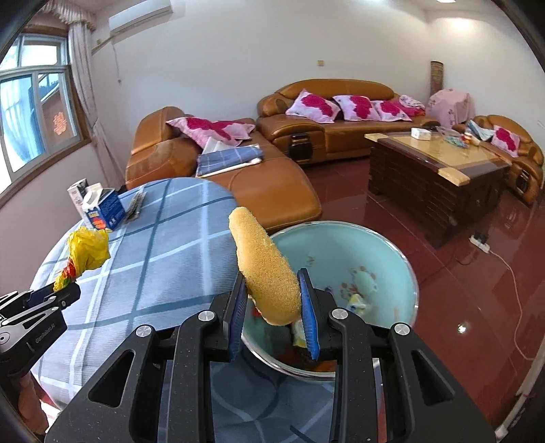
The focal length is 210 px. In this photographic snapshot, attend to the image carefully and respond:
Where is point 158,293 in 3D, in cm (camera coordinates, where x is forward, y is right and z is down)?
(22.2, -13.6, 8.6)

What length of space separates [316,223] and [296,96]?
2259 millimetres

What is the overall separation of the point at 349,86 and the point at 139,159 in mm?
2471

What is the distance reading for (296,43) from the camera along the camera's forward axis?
76.35 inches

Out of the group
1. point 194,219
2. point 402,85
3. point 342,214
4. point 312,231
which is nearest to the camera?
point 312,231

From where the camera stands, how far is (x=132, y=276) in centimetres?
26.2

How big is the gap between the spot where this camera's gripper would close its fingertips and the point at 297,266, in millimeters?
220

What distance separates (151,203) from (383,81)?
11.677ft

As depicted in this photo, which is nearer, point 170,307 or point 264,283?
point 264,283

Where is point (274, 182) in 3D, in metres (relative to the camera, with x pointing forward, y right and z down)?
(0.940, 0.020, -0.185)

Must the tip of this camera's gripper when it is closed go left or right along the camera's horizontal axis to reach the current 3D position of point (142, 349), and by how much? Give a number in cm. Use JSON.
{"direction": "left", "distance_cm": 4.3}

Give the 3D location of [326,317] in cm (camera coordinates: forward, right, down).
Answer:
(7.6, 2.2, 3.7)

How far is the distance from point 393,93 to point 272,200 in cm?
284.9

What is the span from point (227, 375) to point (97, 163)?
2.686 metres

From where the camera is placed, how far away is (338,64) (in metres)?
2.171

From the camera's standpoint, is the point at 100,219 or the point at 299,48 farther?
the point at 299,48

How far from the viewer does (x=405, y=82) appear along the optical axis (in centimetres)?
242.4

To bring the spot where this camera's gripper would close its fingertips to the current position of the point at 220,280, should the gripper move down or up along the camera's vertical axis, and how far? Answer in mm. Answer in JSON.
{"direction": "down", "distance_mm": 29}

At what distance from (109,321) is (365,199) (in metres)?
1.555

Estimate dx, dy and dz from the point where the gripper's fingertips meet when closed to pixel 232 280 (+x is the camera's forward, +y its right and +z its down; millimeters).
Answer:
(111, -46, 30)

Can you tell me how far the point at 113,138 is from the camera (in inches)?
77.92

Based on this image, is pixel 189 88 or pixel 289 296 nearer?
pixel 289 296

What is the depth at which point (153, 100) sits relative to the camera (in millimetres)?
1945

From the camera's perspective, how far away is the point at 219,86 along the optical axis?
209.0 cm

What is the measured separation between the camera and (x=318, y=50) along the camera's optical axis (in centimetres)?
202.8

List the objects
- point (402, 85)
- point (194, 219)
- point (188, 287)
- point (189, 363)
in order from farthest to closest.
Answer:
point (402, 85) > point (194, 219) > point (188, 287) > point (189, 363)

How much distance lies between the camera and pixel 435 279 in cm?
78.4
